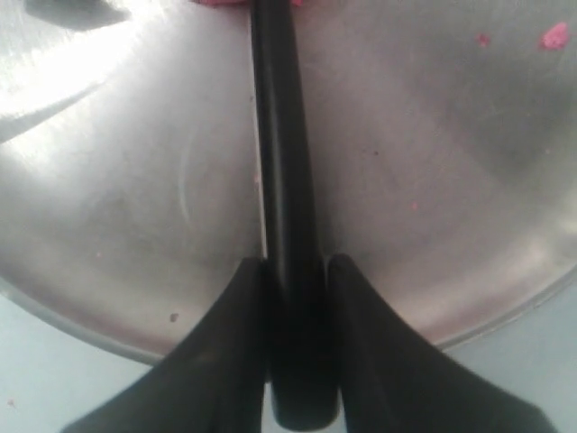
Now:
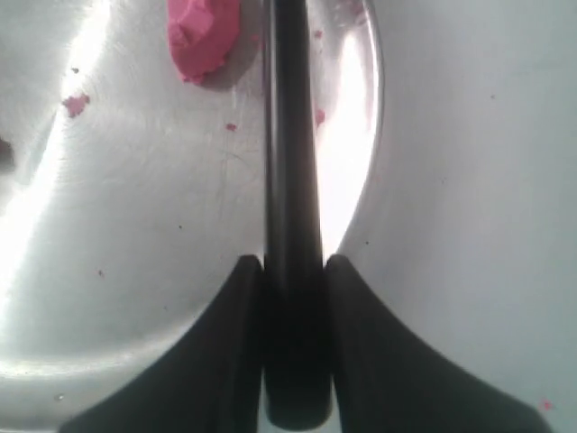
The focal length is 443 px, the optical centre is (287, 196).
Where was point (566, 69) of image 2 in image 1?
out of view
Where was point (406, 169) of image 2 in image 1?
out of view
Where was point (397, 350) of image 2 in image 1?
on the gripper
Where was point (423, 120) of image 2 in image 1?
out of view
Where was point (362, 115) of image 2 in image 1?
out of view
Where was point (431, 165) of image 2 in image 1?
out of view
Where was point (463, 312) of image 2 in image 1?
out of view
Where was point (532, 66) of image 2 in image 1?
out of view
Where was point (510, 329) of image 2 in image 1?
out of view
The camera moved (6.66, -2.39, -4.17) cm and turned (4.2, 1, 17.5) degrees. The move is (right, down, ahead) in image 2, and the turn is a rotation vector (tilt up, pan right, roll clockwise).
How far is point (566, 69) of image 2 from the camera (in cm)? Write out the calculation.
In image 1: out of view, so can't triangulate
Estimated depth ≈ 20.0 cm
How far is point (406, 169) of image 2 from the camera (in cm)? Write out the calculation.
In image 1: out of view, so can't triangulate
Estimated depth ≈ 19.5 cm
